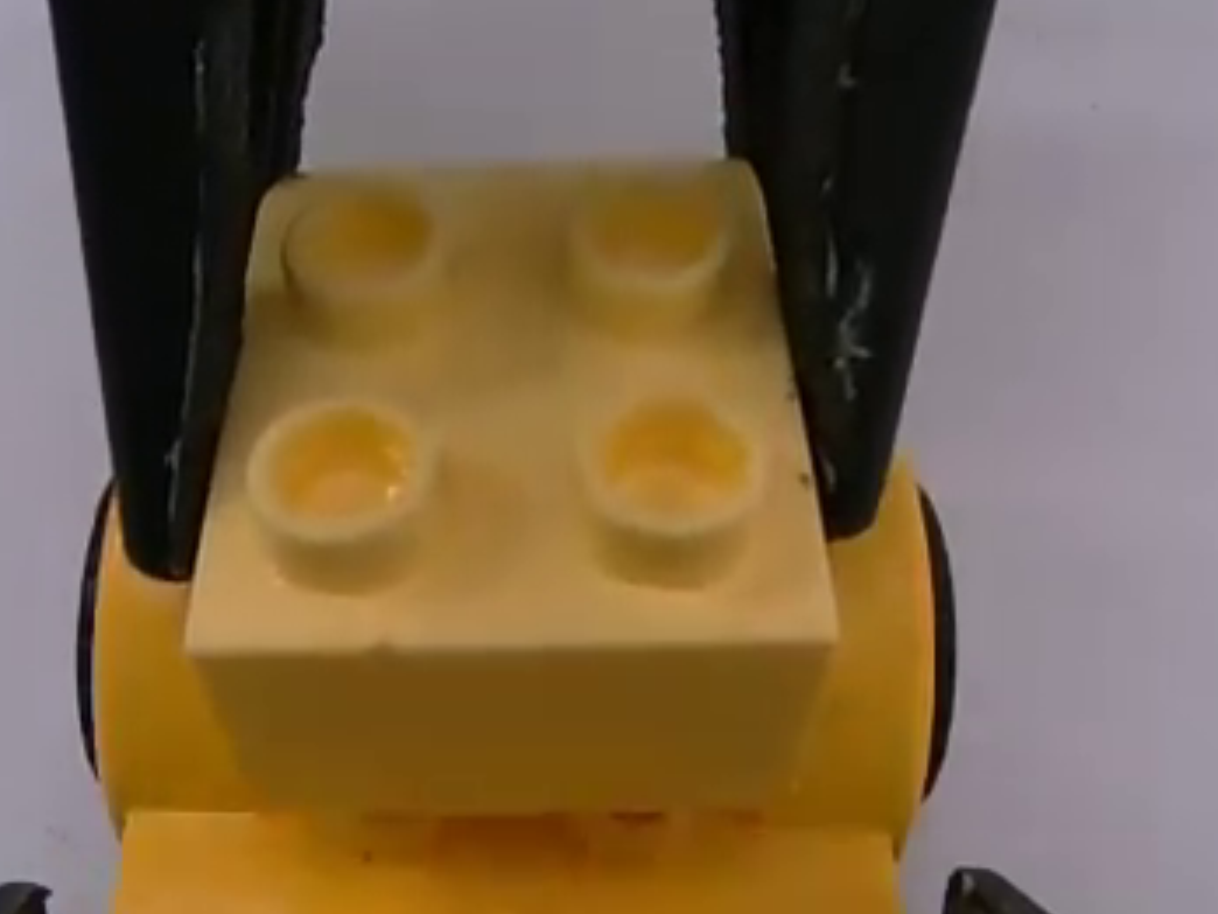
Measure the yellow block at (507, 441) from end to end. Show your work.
Physical size: about 3.9 cm
Edges: (504, 169), (513, 809)
Apparent size = sqrt((513 - 504)^2 + (809 - 169)^2) = 640 px
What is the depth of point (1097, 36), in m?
0.17
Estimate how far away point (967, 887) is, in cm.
8.8
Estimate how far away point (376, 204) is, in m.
0.09
